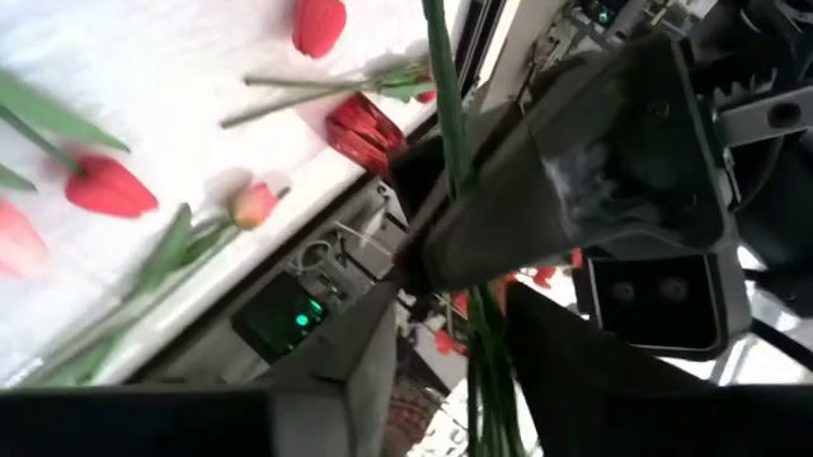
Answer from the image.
**Question:** Left or right of the gripper: the red tulip near x=106, y=191?
**Answer:** Left.

**Question:** Left or right of the gripper: the pink tulip near x=23, y=249?
**Answer:** Left.

**Question:** Left or right of the gripper: the leaf near x=23, y=100?
**Answer:** Left.

**Question:** What distance along the pointing axis separates the jaws from the red tulip near x=106, y=191? (in centimetres)
**Answer:** 13.2 cm.

**Question:** From the tips of the fingers, how far forward along the approach axis is the pink tulip near x=23, y=249? (in centimetres)
**Answer:** 10.1 cm.

**Question:** Please tell me the depth of the leaf near x=23, y=100 as seen from the camera. (in centimetres)
**Answer:** 18.4 cm.

